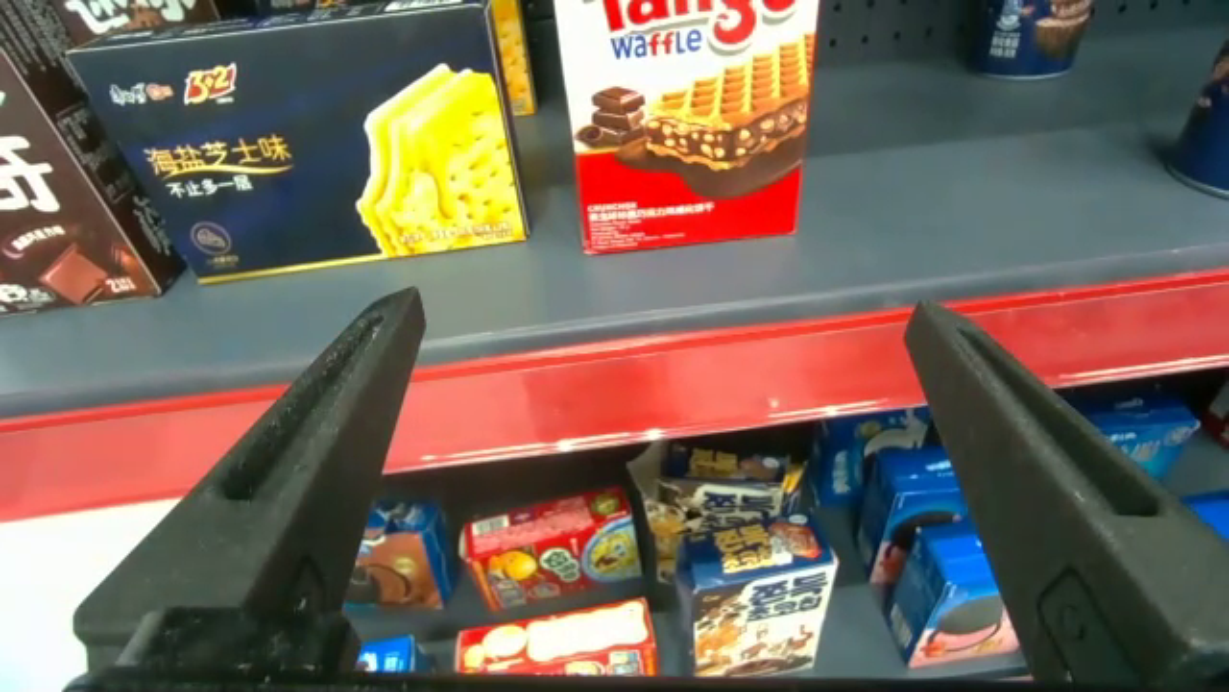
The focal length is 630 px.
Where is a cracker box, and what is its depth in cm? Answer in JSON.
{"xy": [317, 160], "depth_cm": 27.7}
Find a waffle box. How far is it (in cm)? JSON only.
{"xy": [688, 70], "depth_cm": 24.2}
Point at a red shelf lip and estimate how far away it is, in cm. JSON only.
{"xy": [667, 385], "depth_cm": 25.2}
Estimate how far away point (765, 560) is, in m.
0.46
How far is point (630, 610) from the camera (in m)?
0.52
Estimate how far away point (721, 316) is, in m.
0.25
